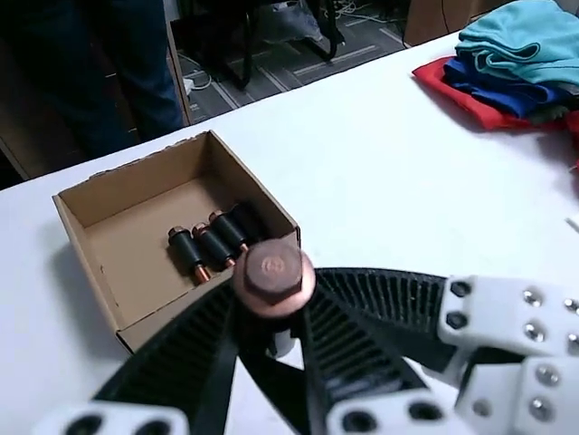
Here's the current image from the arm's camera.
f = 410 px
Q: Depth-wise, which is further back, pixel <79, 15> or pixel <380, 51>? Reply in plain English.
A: Of pixel <79, 15> and pixel <380, 51>, the camera is farther from pixel <380, 51>.
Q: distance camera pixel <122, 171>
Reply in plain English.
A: From the lens, pixel <122, 171> is about 0.378m away.
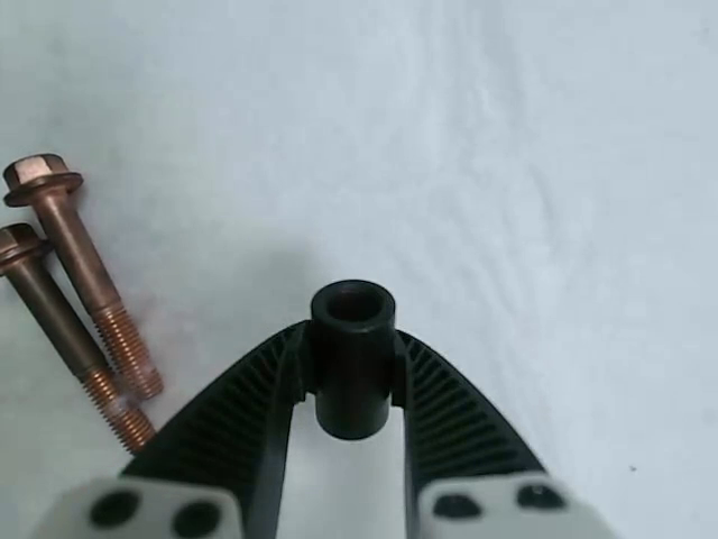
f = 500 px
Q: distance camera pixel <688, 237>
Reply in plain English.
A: From the lens, pixel <688, 237> is about 0.139m away.
